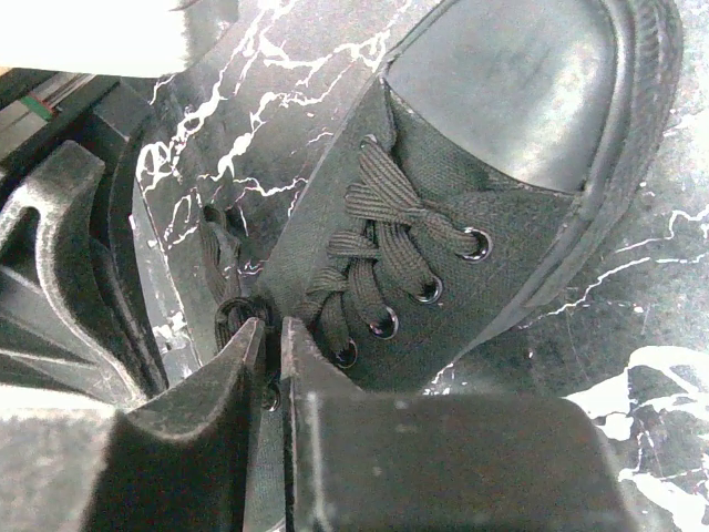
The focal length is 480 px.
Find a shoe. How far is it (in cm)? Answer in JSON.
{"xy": [470, 191], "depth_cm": 12.3}
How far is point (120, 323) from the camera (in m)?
0.163
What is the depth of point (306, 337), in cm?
12.1
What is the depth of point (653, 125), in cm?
11.0
